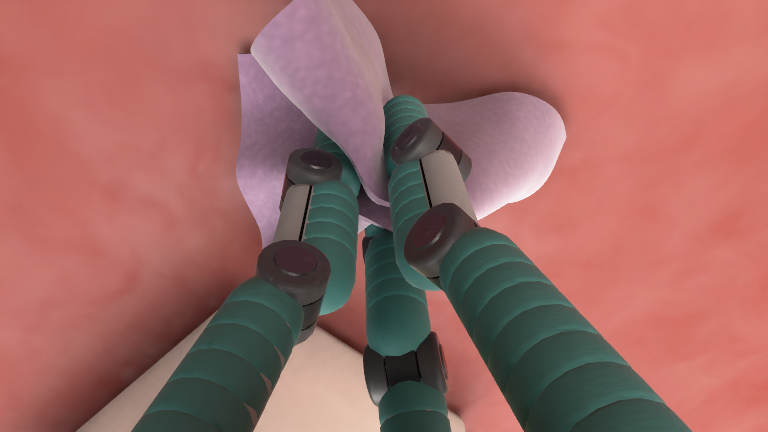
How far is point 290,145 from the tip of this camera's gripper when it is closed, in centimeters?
3.9

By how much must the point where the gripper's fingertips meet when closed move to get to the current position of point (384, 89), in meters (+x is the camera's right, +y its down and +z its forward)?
(0.002, -0.025, 0.013)

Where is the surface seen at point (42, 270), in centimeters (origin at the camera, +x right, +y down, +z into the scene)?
(-17.1, 2.7, 25.0)

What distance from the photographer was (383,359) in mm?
116

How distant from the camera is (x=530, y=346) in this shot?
0.065 metres

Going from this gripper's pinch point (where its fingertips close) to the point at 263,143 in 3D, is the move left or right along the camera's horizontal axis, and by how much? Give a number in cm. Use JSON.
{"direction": "left", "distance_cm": 4.4}

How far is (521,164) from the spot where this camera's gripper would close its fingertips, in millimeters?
50

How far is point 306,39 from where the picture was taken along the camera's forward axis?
0.382 feet

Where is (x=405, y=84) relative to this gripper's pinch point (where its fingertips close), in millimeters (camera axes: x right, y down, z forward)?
(11, -33, 35)

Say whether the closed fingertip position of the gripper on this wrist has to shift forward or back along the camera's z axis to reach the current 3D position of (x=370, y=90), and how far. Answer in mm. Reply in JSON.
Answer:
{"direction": "back", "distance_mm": 37}

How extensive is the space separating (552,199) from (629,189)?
3.6cm

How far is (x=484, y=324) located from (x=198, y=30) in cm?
16.4

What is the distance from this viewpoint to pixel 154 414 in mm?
70

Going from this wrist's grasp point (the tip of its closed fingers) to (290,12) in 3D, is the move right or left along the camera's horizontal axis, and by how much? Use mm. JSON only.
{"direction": "left", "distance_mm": 19}

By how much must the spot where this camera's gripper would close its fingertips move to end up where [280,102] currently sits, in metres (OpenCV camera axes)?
(-0.037, -0.023, 0.025)

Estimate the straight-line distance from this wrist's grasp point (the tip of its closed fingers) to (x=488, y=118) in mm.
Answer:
47

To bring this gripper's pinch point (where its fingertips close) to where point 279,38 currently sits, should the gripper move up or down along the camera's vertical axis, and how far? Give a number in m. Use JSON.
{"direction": "up", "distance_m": 0.021}

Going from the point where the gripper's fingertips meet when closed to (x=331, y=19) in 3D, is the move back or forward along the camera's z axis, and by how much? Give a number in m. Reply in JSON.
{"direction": "back", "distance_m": 0.046}

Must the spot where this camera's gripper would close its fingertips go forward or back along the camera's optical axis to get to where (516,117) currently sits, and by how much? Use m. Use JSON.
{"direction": "forward", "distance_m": 0.019}

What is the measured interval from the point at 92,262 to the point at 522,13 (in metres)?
0.229
